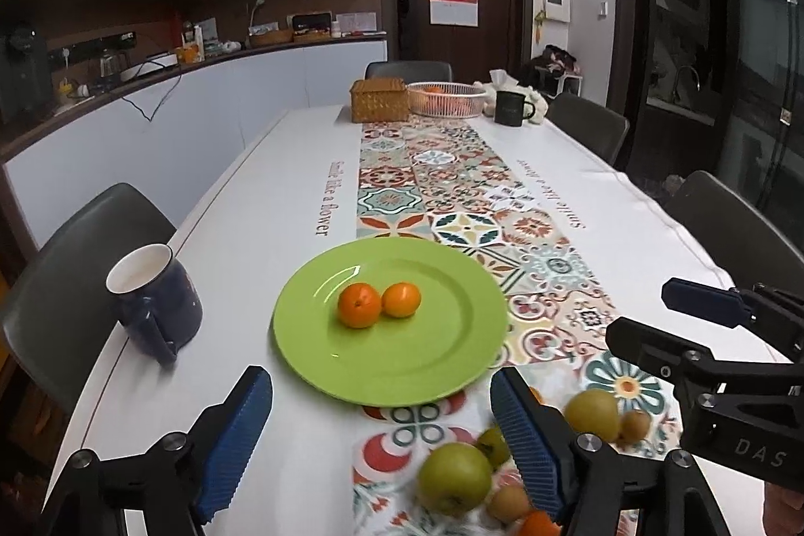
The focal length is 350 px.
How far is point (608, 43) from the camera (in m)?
1.360
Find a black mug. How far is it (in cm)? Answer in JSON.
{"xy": [511, 104], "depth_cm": 85.8}
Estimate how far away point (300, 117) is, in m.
1.021
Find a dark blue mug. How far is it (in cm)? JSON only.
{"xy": [159, 310], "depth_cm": 27.9}
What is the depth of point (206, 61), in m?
1.338
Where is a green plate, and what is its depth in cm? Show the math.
Position in the image: (418, 359)
Opposite edges: (272, 326), (507, 317)
Size in the image = √((507 - 272)² + (326 - 317)²) = 235 px
Real size ≈ 21.5 cm
Depth = focal length · real size / size in the image = 350 · 21.5 / 235 = 32.0 cm
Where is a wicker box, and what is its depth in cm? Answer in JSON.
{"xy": [377, 99], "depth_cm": 87.3}
